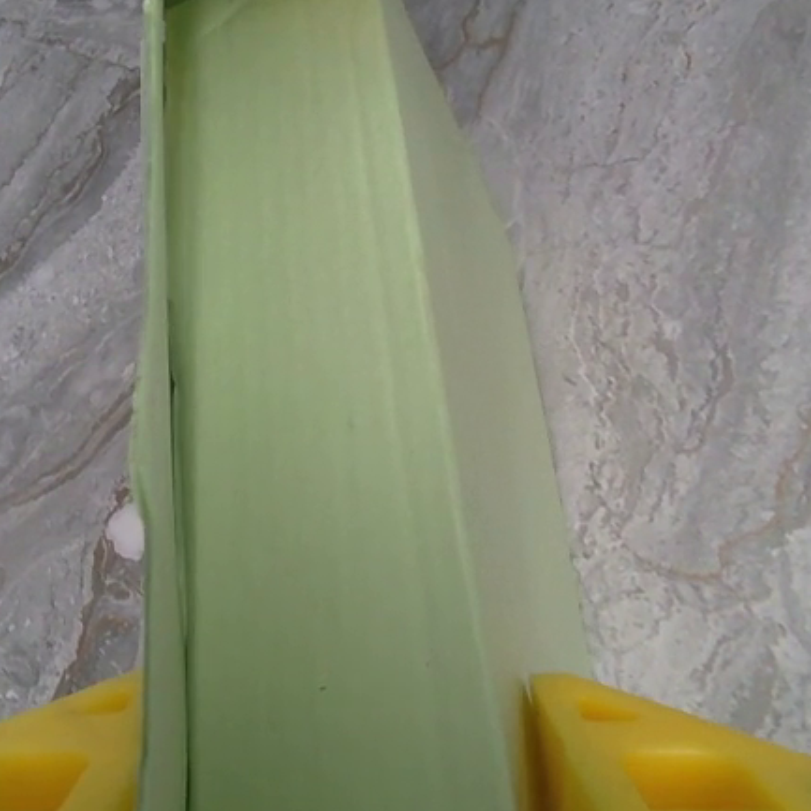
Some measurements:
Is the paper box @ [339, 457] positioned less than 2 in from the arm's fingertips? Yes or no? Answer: Yes.
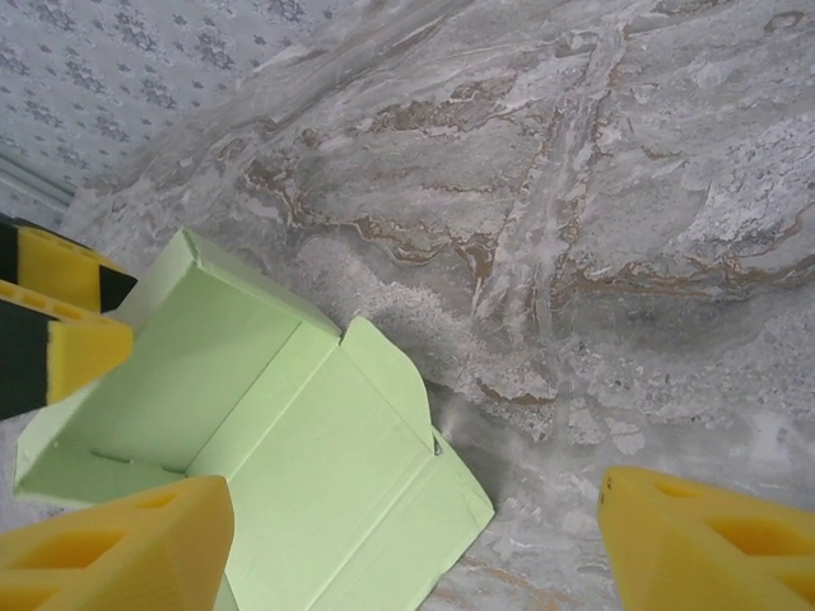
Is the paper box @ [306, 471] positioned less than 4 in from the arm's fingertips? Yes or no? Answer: No.
